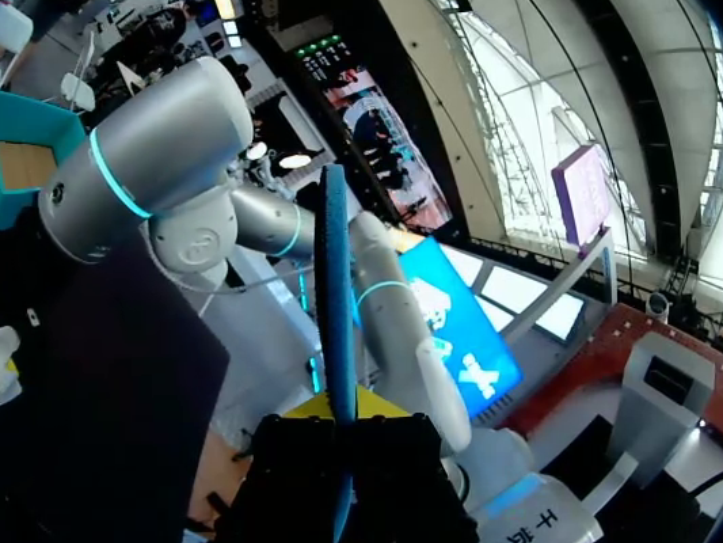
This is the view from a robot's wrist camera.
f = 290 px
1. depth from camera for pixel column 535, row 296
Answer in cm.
approx. 276 cm
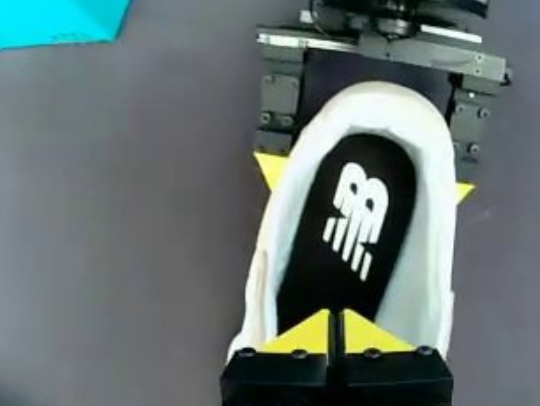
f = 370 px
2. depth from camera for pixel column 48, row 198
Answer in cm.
approx. 28 cm
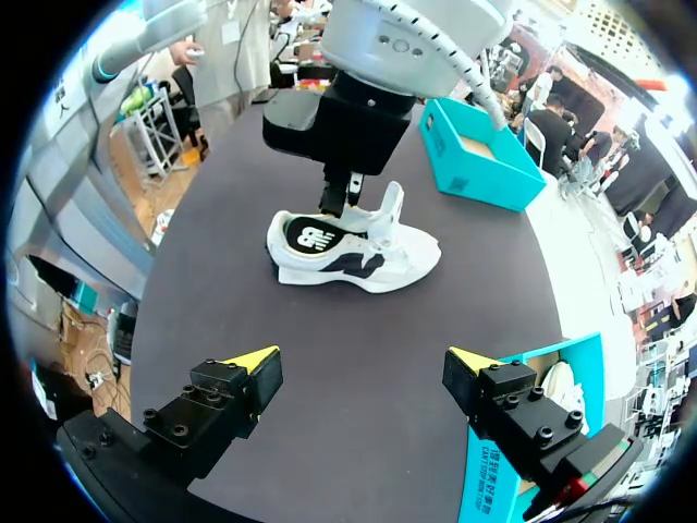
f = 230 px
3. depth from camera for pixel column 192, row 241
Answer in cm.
approx. 37 cm
